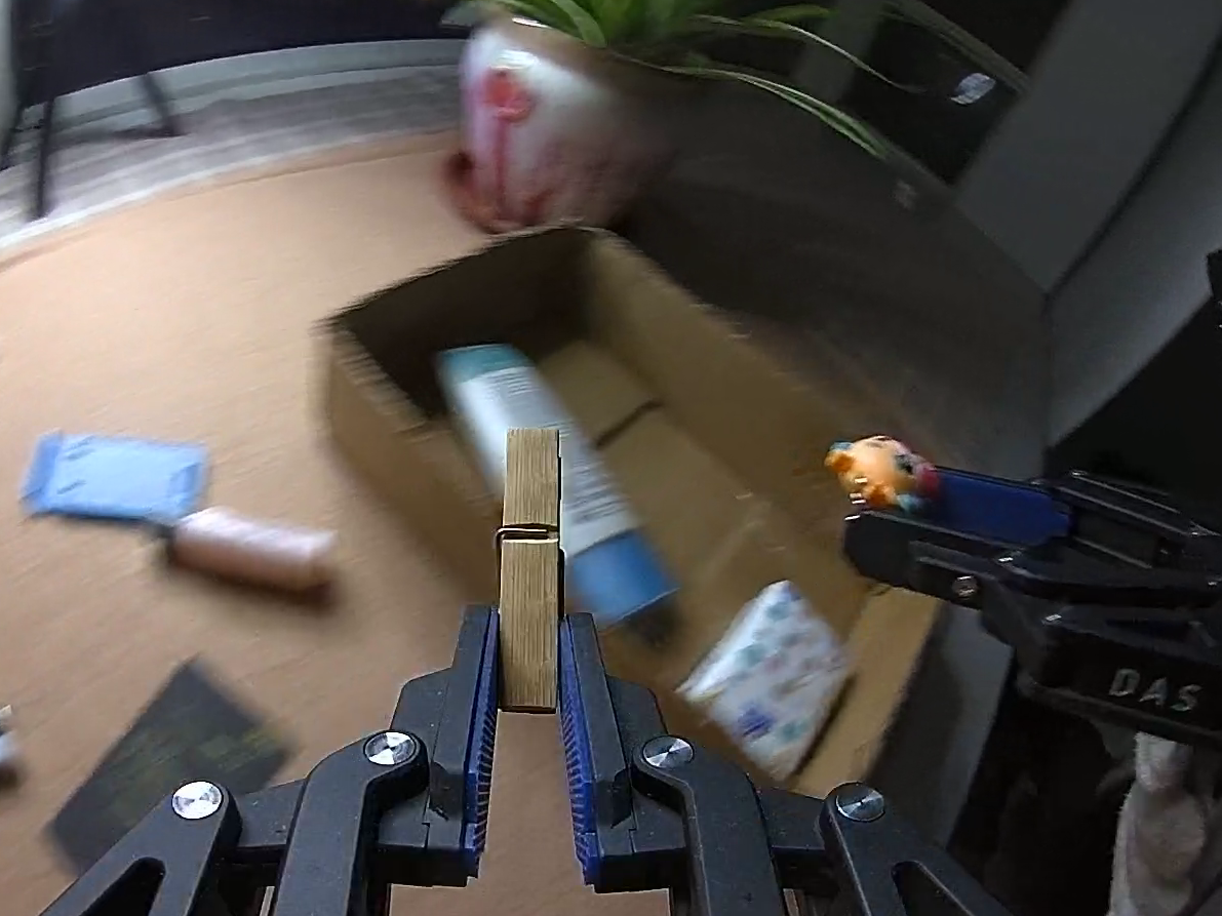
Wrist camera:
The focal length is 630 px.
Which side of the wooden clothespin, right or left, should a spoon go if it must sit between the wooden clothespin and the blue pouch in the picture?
left

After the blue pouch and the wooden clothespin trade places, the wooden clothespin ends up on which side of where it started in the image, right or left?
left

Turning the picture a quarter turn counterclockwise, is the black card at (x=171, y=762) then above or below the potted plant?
below

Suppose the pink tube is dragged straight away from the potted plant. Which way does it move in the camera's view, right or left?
left

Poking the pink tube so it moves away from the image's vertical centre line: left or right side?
right

